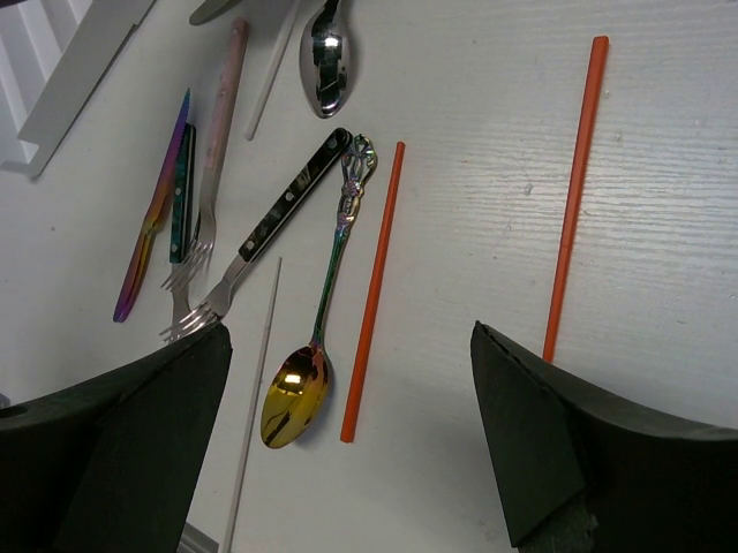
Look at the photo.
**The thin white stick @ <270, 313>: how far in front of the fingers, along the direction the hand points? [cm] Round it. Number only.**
10

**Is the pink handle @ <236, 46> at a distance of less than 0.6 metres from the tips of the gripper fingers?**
Yep

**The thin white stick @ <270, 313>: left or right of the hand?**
left

